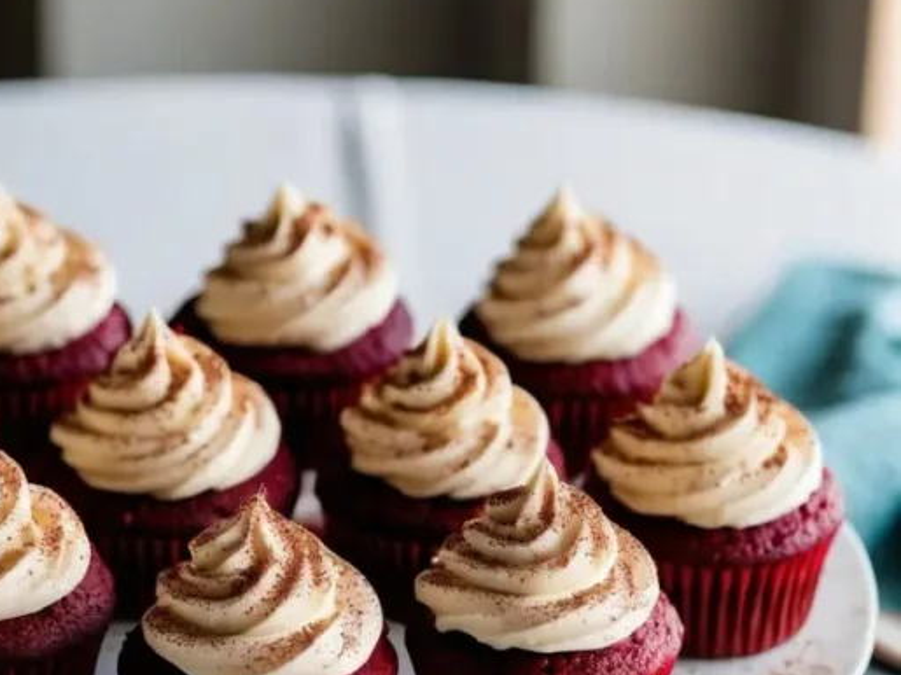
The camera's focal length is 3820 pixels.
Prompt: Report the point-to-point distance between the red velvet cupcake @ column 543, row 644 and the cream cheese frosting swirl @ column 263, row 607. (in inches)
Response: 2.9 inches

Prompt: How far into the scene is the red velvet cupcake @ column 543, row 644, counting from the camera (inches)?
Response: 38.2 inches

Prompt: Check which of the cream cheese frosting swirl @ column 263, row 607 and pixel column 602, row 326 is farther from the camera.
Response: Pixel column 602, row 326

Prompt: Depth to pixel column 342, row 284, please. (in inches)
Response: 45.3 inches

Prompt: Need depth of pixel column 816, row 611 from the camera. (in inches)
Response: 40.9 inches

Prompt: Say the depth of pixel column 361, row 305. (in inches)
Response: 45.3 inches

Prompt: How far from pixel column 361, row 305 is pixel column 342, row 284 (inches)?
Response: 0.3 inches

